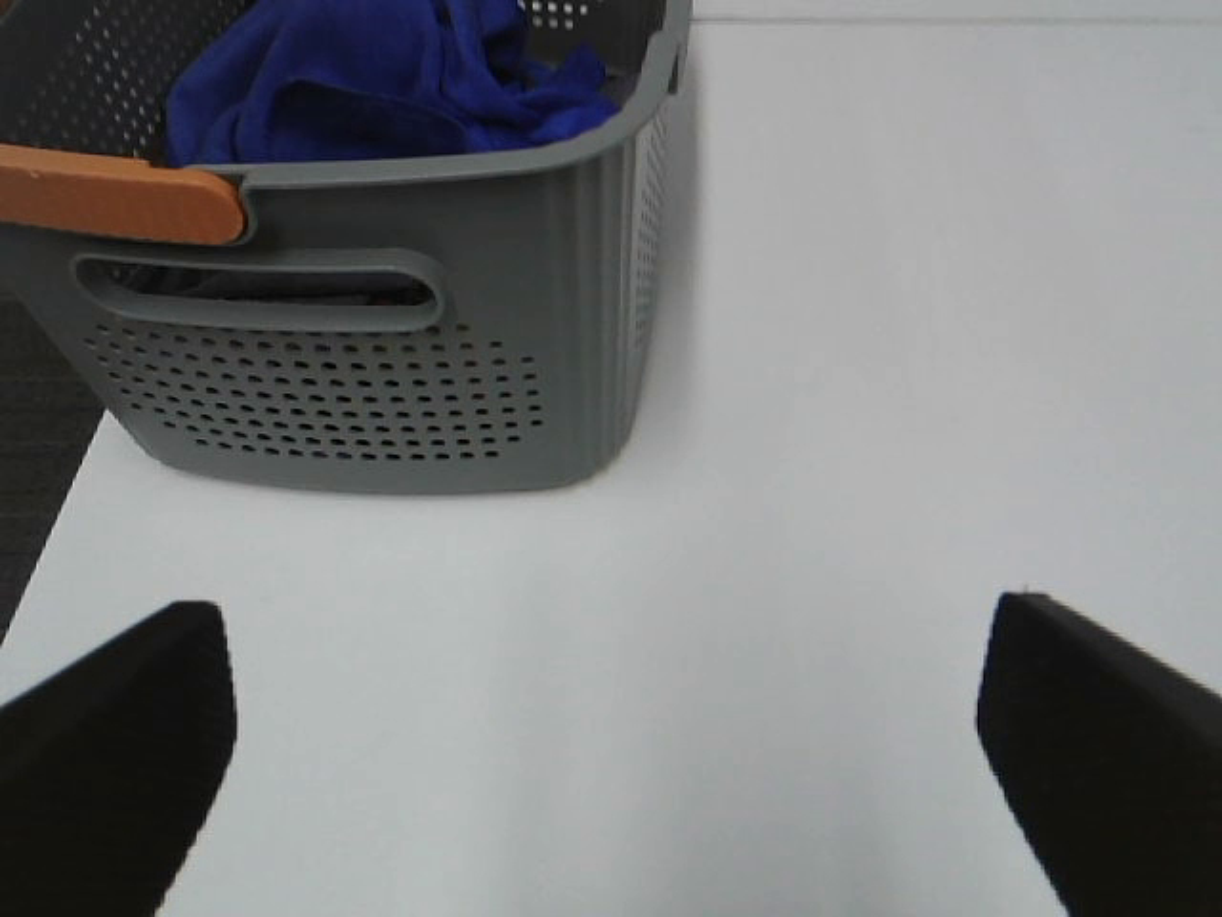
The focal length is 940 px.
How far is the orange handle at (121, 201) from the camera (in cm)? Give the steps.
Real size ≈ 2.5 cm
Opposite edges: (117, 238), (126, 156)
Size in pixels = sqrt((126 - 117)^2 + (238 - 156)^2) = 82 px
Depth = focal length * real size / size in pixels = 940 * 2.5 / 82 = 28.7 cm
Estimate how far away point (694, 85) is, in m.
0.621
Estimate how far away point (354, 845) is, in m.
0.335
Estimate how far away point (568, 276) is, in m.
0.311
